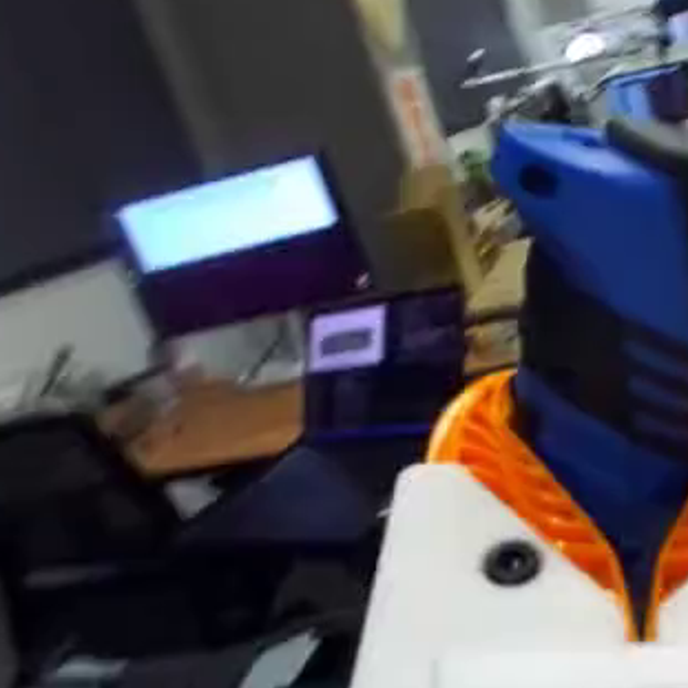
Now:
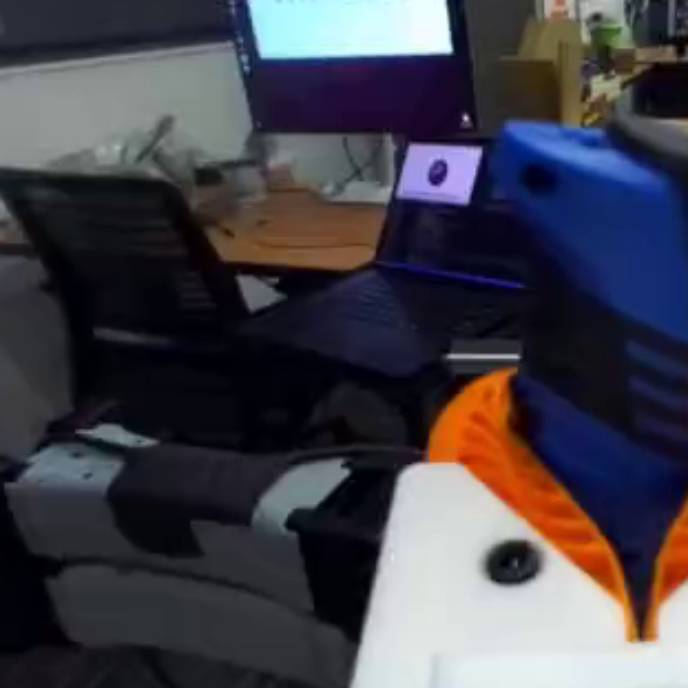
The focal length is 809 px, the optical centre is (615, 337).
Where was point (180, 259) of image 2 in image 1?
[103, 484]
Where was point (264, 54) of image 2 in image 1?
[151, 265]
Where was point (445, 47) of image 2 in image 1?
[327, 219]
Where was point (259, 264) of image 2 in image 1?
[187, 467]
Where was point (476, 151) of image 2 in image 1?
[379, 306]
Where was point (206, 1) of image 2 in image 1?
[86, 227]
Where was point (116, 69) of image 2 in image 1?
[1, 313]
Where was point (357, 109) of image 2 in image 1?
[254, 295]
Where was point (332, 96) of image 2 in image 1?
[228, 288]
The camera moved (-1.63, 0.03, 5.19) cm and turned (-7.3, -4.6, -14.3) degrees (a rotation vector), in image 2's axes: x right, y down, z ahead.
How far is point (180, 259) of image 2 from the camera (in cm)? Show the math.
Same point in image 1: (103, 484)
Lens distortion: small
Without the rotation = (103, 484) rotated by (7.3, 4.6, 14.3) degrees = (185, 260)
Shift in x = 185 − 180 = 5 px, too small to triangulate
Depth ≈ 160.5 cm
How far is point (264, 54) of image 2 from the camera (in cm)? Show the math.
Same point in image 1: (151, 265)
Lens distortion: small
Without the rotation = (151, 265) rotated by (7.3, 4.6, 14.3) degrees = (266, 61)
Shift in y = 61 − 54 = 7 px, too small to triangulate
Depth ≈ 200.8 cm
